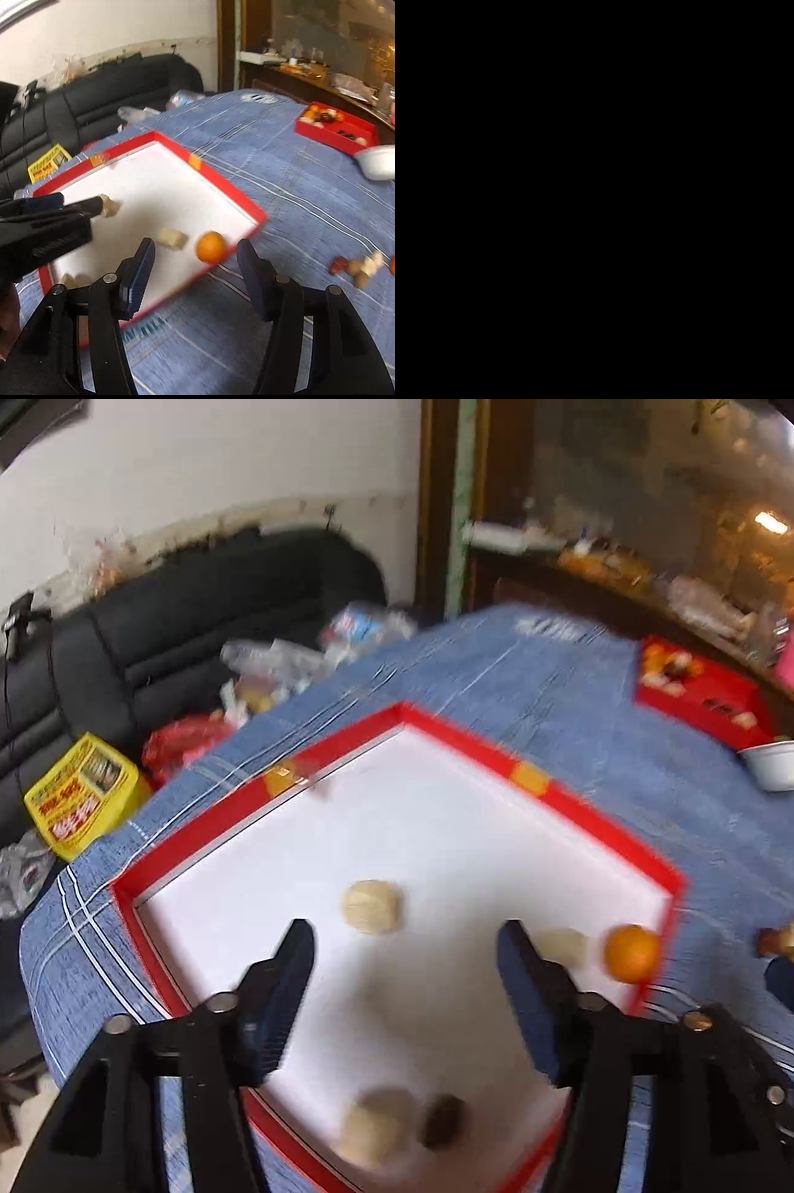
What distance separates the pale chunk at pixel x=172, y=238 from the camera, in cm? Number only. 18.7
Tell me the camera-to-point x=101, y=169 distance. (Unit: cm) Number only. 30.2
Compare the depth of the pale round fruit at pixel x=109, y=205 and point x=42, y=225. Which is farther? pale round fruit at pixel x=109, y=205
